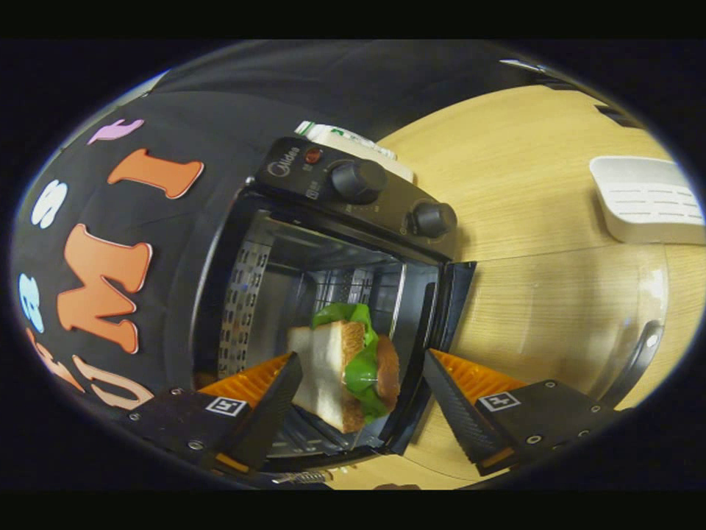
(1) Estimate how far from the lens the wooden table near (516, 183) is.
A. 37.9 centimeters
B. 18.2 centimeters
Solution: B
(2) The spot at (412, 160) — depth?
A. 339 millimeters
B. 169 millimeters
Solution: A
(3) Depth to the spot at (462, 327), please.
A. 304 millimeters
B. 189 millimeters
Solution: B
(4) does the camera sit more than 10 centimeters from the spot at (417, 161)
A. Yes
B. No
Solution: A
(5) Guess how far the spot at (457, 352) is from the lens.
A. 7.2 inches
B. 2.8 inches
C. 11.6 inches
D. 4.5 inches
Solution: A
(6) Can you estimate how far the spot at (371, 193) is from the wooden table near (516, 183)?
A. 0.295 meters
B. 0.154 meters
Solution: B
